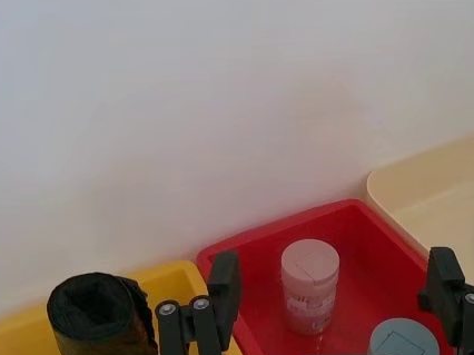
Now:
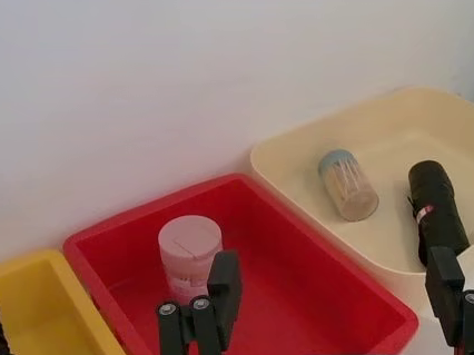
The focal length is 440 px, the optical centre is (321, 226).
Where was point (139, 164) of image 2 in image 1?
[267, 187]
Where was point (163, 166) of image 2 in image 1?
[287, 190]
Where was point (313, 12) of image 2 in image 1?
[440, 46]
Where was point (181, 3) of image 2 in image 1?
[321, 42]
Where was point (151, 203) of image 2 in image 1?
[274, 223]
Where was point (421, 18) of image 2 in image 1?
out of view
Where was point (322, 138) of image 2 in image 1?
[436, 167]
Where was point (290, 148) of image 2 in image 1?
[404, 176]
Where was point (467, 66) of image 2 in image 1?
out of view
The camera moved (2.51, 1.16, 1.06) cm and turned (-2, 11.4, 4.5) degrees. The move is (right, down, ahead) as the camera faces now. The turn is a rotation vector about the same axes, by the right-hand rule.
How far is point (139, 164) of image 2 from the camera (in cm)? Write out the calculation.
Same point in image 1: (267, 187)
Lens distortion: small
Without the rotation = (267, 187) rotated by (2, -11.4, -4.5) degrees = (171, 177)
Disparity in x = 171 − 139 = 32 px
Pixels from centre = 171 − 321 = -150 px
Depth = (focal length × move right − pixels from centre × move ahead) / disparity = (440 × 2.51 − (-150) × 1.06) / 32 = (1104.4 − (-159)) / 32 = 1263.4 / 32 = 39.5 cm
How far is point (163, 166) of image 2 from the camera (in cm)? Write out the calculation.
Same point in image 1: (287, 190)
Lens distortion: small
Without the rotation = (287, 190) rotated by (2, -11.4, -4.5) degrees = (193, 179)
Disparity in x = 193 − 163 = 30 px
Pixels from centre = 193 − 321 = -128 px
Depth = (focal length × move right − pixels from centre × move ahead) / disparity = (440 × 2.51 − (-128) × 1.06) / 30 = (1104.4 − (-135.68)) / 30 = 1240.08 / 30 = 41.3 cm
